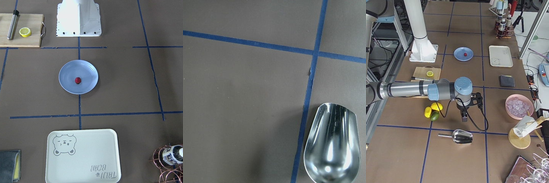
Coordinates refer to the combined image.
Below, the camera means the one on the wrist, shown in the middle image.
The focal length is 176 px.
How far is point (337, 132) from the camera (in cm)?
33.1
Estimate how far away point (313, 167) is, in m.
0.326
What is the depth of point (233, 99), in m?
0.365
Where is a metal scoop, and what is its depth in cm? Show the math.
Pixel: (332, 144)
Endpoints: (306, 143), (359, 143)
Span in pixels = 359 - 306 = 53 px
Real span: about 9.7 cm
Depth = focal length * real span / span in pixels = 176 * 9.7 / 53 = 32.2 cm
